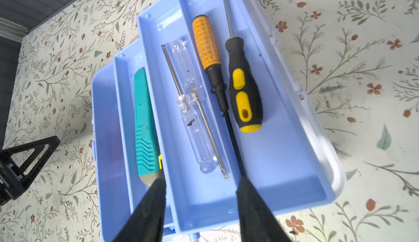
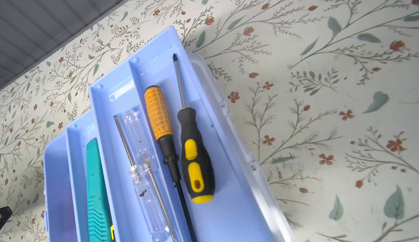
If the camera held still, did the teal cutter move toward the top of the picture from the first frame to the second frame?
No
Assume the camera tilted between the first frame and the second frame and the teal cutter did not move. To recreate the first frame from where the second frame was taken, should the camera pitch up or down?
Down
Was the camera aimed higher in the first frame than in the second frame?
No
